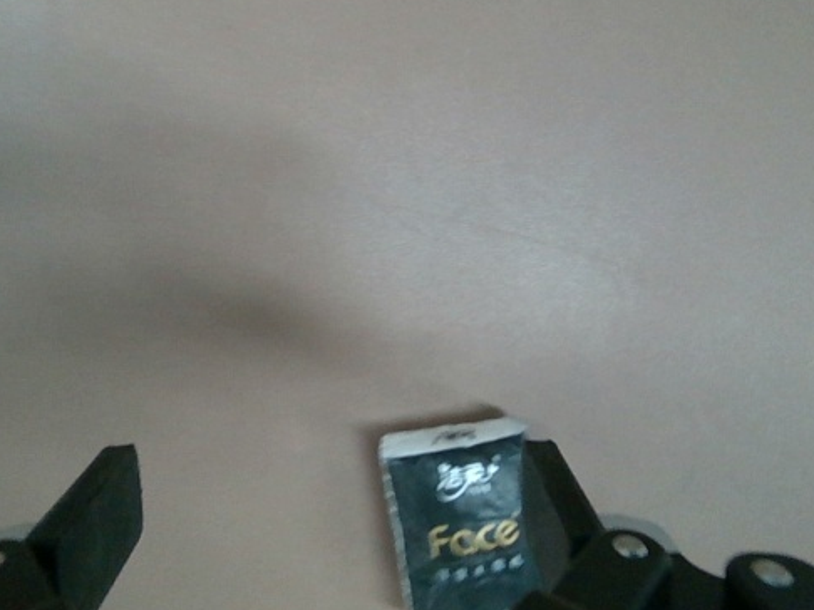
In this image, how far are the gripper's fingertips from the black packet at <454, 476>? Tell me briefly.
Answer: Distance is 3.3 inches.
